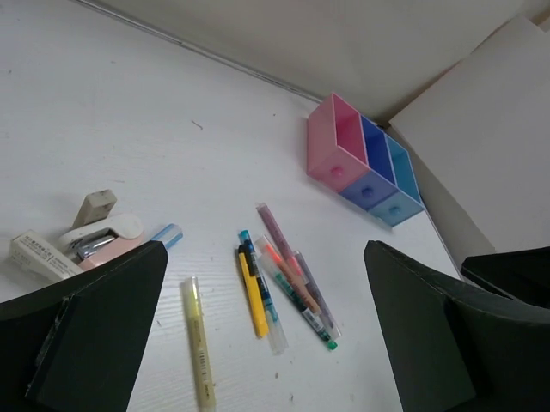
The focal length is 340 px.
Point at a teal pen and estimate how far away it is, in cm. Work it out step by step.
Position in the image: (266, 262)
Endpoints: (261, 256), (335, 348)
Span in pixels = sqrt((335 - 261)^2 + (348 - 256)^2) = 118 px
Real span ≈ 13.9 cm
Distance from the camera = focal length * real span / span in pixels = 340 * 13.9 / 118 = 40.1 cm
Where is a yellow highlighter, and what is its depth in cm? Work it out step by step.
Position in the image: (254, 298)
Endpoints: (242, 245), (263, 336)
Span in pixels = sqrt((263 - 242)^2 + (336 - 245)^2) = 93 px
Real span ≈ 10.3 cm
Distance from the camera = focal length * real span / span in pixels = 340 * 10.3 / 93 = 37.7 cm
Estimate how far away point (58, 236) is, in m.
0.28
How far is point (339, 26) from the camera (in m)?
0.63
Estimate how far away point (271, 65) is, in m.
0.67
